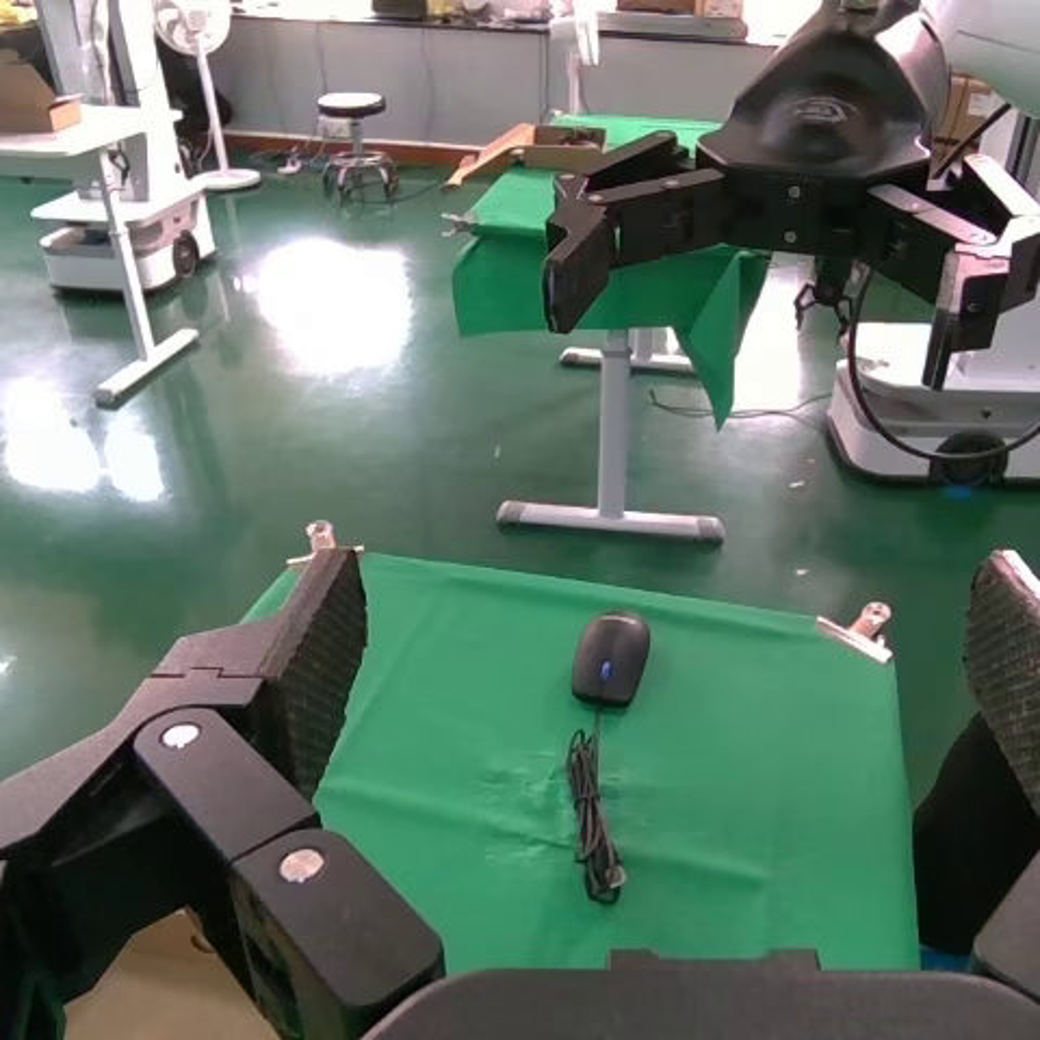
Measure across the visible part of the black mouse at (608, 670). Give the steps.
Real size ≈ 9.1 cm
Opposite edges: (601, 708), (620, 612)
Apparent size = sqrt((620 - 601)^2 + (708 - 612)^2) = 98 px
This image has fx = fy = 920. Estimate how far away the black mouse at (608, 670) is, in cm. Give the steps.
Depth = focal length * real size / apparent size = 920 * 9.1 / 98 = 85.4 cm
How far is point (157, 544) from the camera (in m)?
2.006
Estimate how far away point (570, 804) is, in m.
0.713
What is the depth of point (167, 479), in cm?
220.5
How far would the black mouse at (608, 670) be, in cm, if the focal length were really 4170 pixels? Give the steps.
Depth = focal length * real size / apparent size = 4170 * 9.1 / 98 = 387.2 cm
